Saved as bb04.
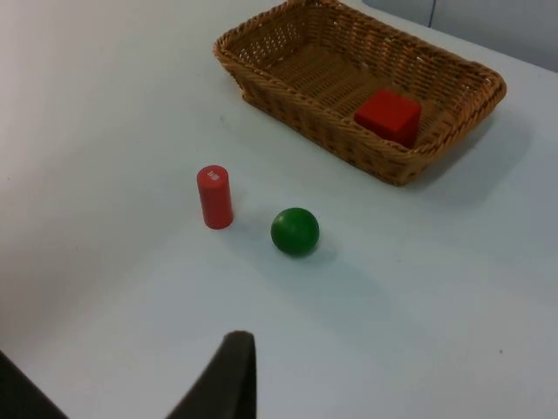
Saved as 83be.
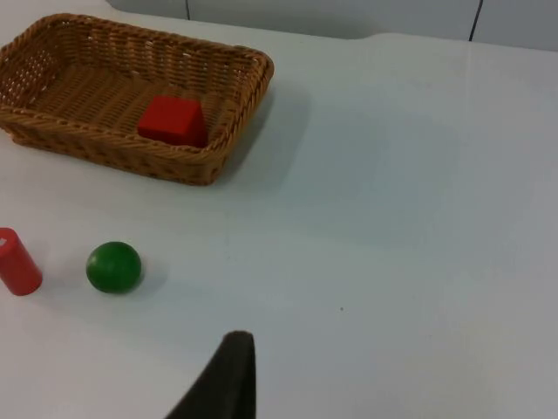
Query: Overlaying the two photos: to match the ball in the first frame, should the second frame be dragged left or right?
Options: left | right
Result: right
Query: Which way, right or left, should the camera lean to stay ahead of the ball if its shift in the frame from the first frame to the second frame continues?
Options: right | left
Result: left
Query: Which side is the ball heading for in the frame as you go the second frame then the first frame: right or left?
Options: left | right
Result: right
